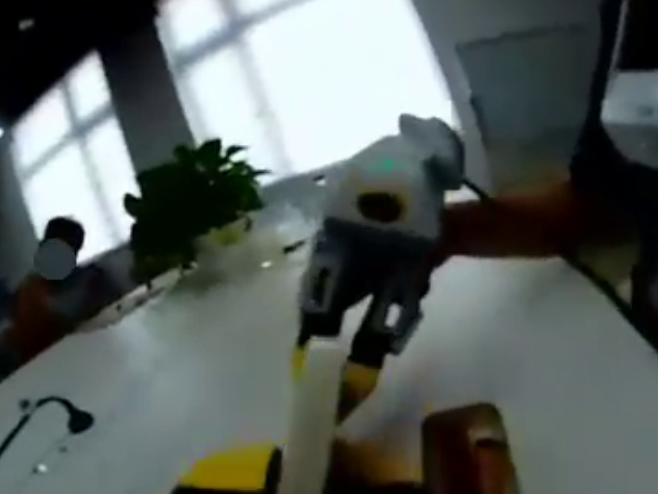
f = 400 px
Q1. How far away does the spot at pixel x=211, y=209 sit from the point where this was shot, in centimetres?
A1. 98.4 cm

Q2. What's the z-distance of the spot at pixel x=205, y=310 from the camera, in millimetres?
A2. 740 mm

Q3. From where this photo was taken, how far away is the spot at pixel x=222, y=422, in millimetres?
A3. 329 mm

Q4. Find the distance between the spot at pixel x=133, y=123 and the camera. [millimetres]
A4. 2760 mm

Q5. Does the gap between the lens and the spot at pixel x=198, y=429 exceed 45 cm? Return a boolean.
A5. false

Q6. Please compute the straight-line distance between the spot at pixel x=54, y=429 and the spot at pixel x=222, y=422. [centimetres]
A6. 27.8 cm

